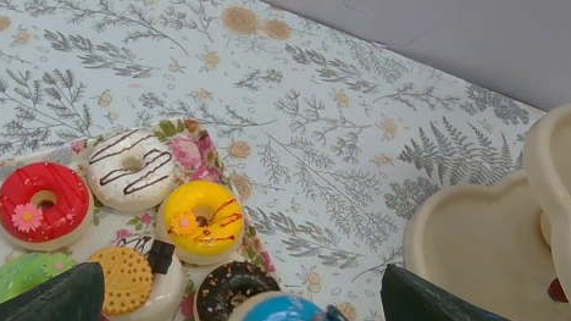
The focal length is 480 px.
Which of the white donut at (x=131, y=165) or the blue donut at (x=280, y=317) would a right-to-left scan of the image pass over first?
The blue donut
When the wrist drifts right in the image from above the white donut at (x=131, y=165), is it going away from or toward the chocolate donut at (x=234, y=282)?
Toward
